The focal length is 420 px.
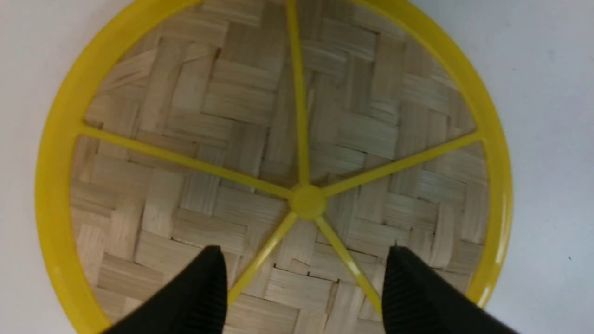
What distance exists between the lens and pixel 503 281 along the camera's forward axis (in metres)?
0.218

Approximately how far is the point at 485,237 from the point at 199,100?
0.472 ft

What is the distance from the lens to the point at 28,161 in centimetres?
18.0

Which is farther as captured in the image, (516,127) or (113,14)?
(516,127)

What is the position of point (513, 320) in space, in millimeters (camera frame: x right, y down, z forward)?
(112, 77, 219)

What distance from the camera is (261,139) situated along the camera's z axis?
0.579 ft

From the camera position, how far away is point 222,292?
11.0 cm

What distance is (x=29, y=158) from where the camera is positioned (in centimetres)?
18.0

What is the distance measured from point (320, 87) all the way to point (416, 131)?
4.9 cm

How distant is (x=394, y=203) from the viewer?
0.186 m

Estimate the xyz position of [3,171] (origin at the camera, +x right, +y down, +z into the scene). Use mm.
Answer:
(-126, 0, 179)

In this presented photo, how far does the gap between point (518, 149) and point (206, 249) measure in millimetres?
181

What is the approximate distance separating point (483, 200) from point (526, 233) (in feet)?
0.147

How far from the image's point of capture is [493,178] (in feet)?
0.659

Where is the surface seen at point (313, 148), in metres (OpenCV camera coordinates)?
(0.007, -0.010, 0.180)

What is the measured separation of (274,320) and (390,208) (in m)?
0.070

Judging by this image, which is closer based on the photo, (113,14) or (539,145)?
(113,14)

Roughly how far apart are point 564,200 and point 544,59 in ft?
0.251

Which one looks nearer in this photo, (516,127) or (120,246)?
(120,246)

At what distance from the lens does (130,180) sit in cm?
17.4

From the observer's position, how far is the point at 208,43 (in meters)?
0.178
